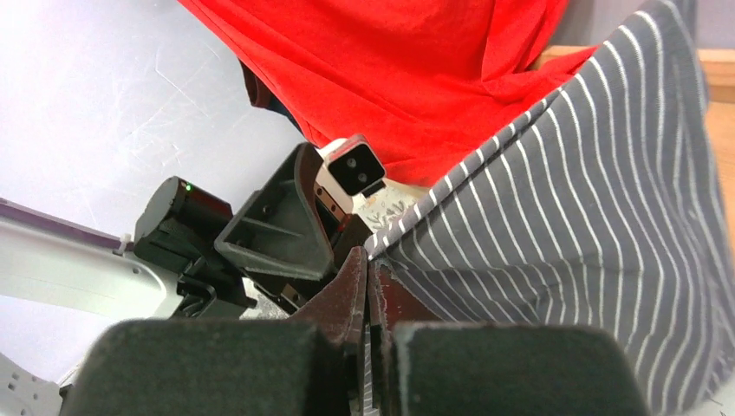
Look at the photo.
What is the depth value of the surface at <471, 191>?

14.8 cm.

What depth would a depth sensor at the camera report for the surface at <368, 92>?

41.8 cm.

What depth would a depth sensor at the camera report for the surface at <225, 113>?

63.6 cm.

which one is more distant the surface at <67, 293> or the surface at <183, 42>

The surface at <183, 42>.

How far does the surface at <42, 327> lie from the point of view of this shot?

61.2 cm.

